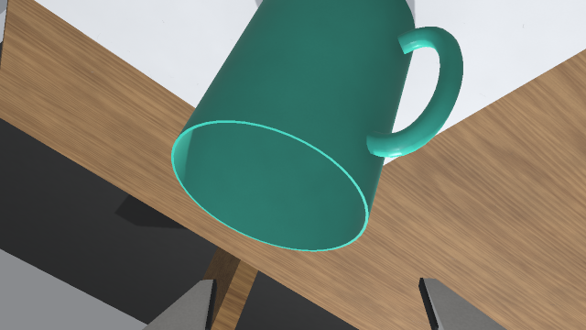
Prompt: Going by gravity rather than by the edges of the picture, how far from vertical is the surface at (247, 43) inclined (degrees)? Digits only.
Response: 1

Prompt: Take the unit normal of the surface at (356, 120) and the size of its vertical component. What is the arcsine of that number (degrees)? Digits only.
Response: 0

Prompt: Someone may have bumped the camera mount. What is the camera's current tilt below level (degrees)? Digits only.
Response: 36

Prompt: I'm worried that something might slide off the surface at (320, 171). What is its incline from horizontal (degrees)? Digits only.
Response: 90

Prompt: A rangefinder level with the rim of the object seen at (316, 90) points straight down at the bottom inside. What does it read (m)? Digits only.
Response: 0.121

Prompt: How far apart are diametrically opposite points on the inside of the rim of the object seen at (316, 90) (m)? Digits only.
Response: 0.091

